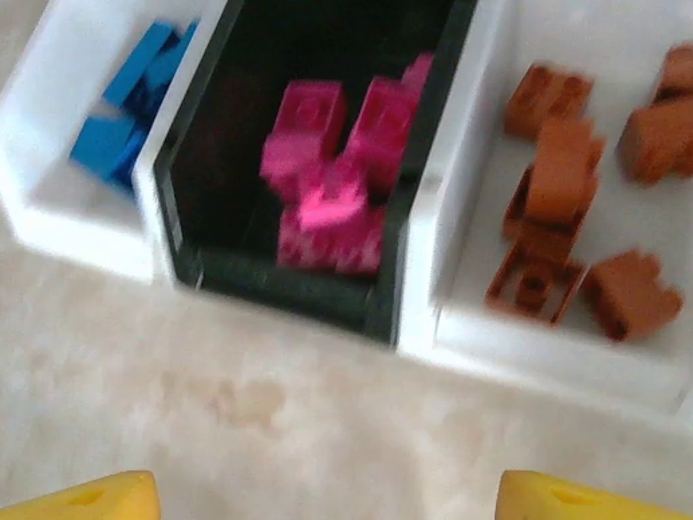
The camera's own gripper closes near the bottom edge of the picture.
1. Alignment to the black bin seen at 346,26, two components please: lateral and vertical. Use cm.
Right by 1.3cm, then up by 8.2cm.
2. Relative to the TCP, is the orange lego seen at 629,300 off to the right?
Yes.
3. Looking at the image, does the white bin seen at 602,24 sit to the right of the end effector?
Yes.
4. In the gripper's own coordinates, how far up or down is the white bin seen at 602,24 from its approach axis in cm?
Up by 8.2cm.
